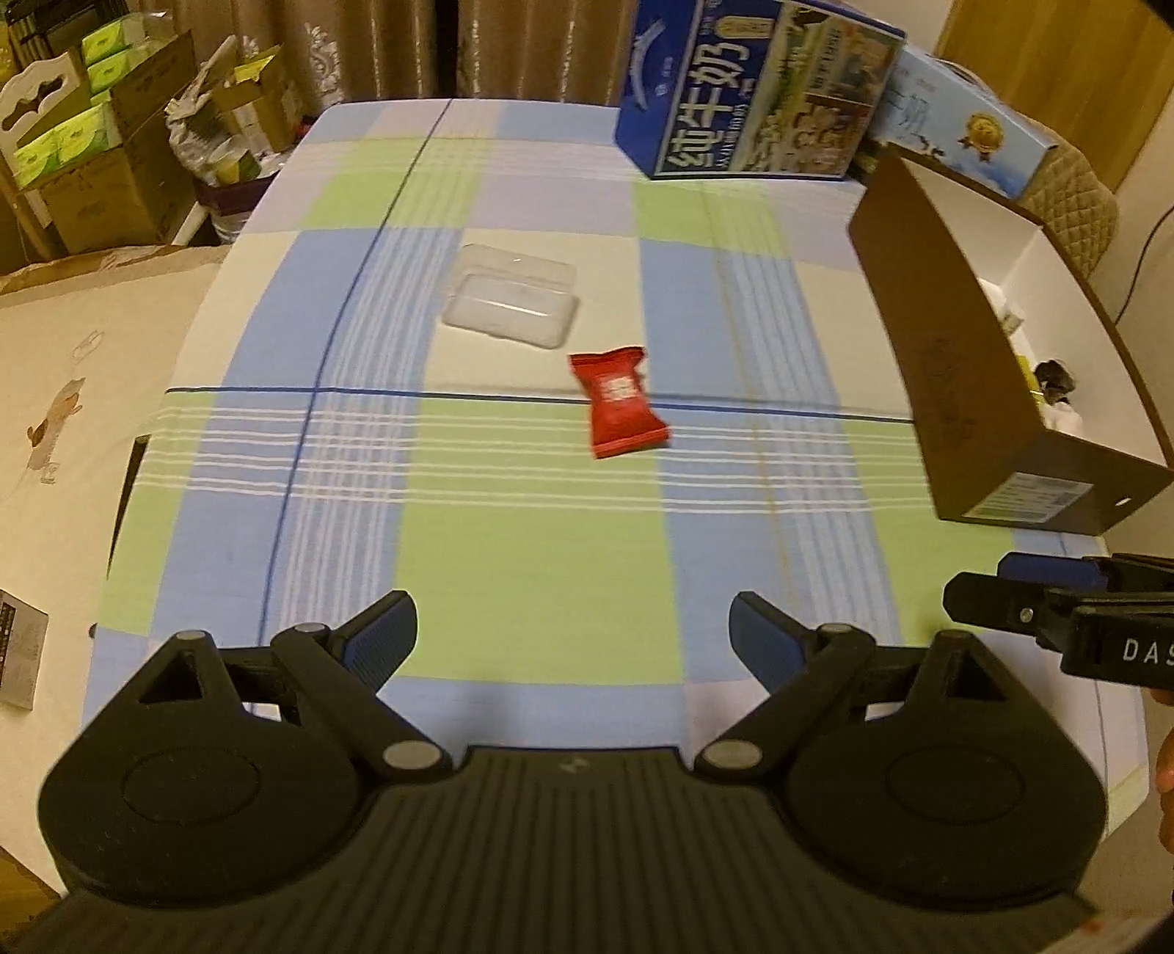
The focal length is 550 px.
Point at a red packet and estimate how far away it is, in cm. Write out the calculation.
Location: (625, 425)
Endpoints: (608, 352), (633, 450)
Size in the image = sqrt((633 - 608)^2 + (450 - 352)^2) = 101 px
Actual size ≈ 6.4 cm
Distance = focal length * actual size / size in the image = 550 * 6.4 / 101 = 34.9 cm
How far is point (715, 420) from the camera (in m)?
0.349
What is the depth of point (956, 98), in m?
0.392
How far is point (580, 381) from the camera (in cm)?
34.2
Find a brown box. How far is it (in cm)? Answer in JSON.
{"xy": [927, 230], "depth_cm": 34.7}
